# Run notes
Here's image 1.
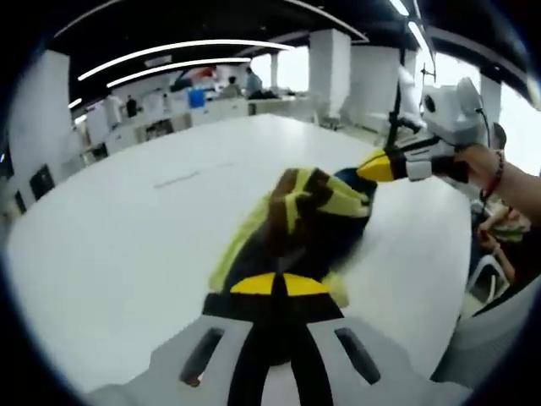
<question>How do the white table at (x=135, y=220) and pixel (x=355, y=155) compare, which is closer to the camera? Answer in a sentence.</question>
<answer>The nearer one is the white table at (x=135, y=220).</answer>
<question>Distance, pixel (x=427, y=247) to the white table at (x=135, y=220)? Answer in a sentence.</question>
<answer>It comes to 524 millimeters.</answer>
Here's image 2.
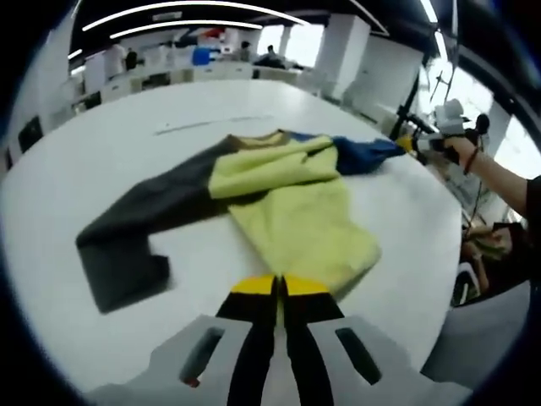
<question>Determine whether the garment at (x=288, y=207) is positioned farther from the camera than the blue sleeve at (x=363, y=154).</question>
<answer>nope</answer>
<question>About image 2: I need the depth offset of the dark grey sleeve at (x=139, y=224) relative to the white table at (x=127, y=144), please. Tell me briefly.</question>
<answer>Around -111 millimeters, I think.</answer>
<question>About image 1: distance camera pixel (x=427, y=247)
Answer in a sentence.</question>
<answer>It's roughly 213 millimeters from the lens.</answer>
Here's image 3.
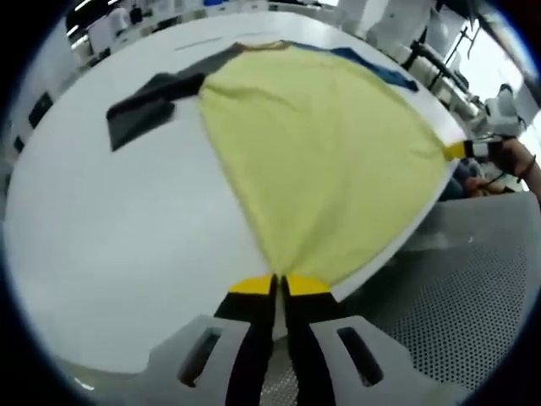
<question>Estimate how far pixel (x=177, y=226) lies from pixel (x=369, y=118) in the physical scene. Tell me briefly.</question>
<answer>Roughly 261 millimeters.</answer>
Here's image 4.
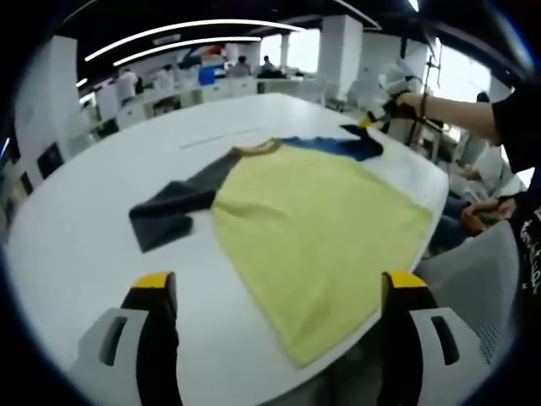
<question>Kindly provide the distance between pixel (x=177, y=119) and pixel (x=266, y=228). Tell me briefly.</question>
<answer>Roughly 737 millimeters in a straight line.</answer>
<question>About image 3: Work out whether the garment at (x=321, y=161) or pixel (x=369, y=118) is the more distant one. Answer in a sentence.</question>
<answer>The farther one is pixel (x=369, y=118).</answer>
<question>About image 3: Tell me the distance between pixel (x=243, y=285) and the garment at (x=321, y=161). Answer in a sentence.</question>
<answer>That's roughly 127 millimeters.</answer>
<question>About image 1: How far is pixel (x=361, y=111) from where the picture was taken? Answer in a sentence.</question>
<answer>Its depth is about 3742 millimeters.</answer>
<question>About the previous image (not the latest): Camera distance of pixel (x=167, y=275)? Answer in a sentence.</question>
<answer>I'd say 111 millimeters.</answer>
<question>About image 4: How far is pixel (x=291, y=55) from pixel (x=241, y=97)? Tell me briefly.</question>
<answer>Estimated: 5115 millimeters.</answer>
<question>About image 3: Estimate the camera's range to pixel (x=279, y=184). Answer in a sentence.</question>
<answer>Pixel (x=279, y=184) sits about 150 millimeters away.</answer>
